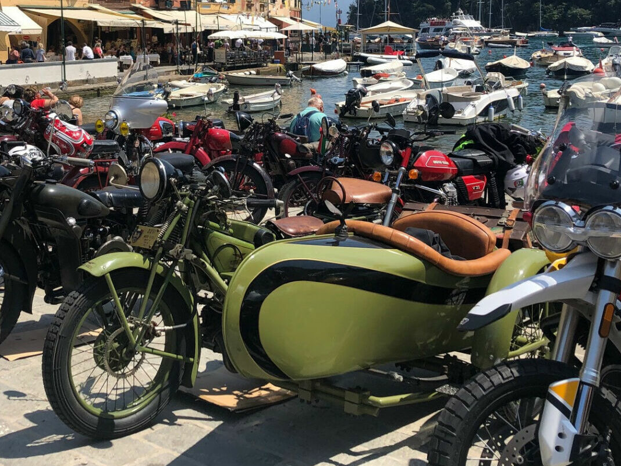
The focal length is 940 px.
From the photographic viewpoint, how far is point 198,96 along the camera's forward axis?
31.3 m

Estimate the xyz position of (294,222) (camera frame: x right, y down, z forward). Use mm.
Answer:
(-79, -49, 4493)

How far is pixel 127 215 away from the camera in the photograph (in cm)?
518

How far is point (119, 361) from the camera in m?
3.95

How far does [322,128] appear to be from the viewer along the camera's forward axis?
9.79 metres

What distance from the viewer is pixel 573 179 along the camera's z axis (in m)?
3.04

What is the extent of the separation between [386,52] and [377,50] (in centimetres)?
698

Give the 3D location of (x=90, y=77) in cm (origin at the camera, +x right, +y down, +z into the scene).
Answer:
(-770, -543, 3241)

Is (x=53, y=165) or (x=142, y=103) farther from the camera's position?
(x=142, y=103)

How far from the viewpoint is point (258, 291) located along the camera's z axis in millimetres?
3667

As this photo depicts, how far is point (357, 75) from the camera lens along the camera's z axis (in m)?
50.5

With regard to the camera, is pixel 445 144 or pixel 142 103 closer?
pixel 142 103

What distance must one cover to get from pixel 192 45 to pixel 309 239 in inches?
1602

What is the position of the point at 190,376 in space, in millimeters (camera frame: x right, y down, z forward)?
(-534, 636, 4155)

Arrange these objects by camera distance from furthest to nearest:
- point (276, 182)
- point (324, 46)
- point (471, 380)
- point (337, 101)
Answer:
point (324, 46)
point (337, 101)
point (276, 182)
point (471, 380)

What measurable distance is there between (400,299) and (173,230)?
1.02 meters

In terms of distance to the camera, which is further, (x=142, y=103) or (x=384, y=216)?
(x=142, y=103)

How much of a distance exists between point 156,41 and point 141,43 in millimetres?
1971

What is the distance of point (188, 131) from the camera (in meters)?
10.2

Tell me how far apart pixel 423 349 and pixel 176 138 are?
21.2ft

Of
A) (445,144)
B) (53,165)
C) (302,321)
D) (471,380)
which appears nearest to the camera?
(471,380)

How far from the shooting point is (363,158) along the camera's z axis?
8.24 m

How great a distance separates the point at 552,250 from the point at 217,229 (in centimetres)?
181
